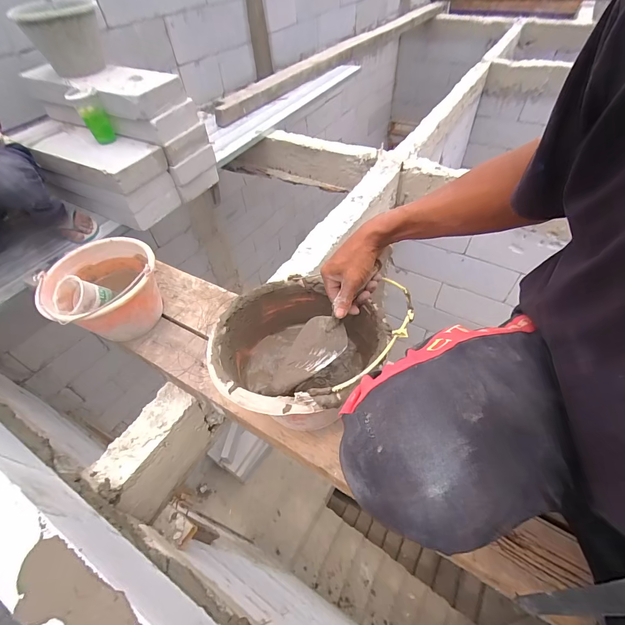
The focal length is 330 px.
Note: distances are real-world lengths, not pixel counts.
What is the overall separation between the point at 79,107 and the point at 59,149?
15.8cm

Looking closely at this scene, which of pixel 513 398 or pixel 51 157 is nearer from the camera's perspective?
pixel 513 398

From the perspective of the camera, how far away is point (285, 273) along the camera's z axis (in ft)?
3.588

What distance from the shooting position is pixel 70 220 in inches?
48.52

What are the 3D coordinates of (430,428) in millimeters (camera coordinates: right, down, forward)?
(72, 71, 203)

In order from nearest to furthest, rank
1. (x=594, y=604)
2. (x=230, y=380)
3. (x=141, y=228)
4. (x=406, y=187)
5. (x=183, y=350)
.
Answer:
(x=594, y=604) → (x=230, y=380) → (x=183, y=350) → (x=141, y=228) → (x=406, y=187)

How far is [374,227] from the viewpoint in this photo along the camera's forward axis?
0.464 metres

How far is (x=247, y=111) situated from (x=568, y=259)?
6.952 feet

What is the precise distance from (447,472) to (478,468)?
0.018m

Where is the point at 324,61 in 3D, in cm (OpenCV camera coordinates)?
(8.8, -176.4, 233.1)

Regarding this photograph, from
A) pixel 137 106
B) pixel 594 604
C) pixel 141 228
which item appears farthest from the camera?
pixel 141 228

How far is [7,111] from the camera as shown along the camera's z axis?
4.318 ft

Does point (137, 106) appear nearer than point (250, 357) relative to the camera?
No

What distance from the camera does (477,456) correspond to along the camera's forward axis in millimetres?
192

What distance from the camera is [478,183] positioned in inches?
15.55

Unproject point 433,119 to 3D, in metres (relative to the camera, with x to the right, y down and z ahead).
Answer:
(0.653, -1.040, 1.787)

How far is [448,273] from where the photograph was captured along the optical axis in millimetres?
1727

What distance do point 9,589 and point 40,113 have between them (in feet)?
5.490

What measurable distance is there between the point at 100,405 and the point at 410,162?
2.476m

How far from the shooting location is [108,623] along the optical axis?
359mm

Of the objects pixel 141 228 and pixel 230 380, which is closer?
pixel 230 380

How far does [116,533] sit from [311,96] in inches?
93.58

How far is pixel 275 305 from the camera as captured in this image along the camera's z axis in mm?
655
